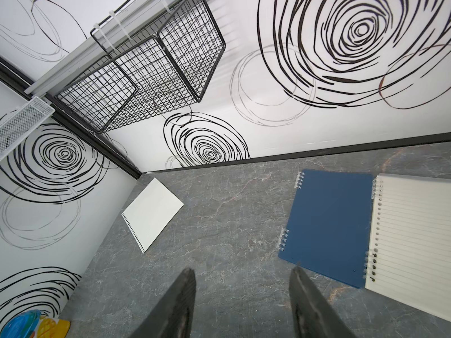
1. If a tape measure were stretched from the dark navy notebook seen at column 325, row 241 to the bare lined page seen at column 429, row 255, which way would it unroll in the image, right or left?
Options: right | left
right
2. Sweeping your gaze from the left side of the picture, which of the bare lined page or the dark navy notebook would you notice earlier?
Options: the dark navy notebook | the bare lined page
the dark navy notebook
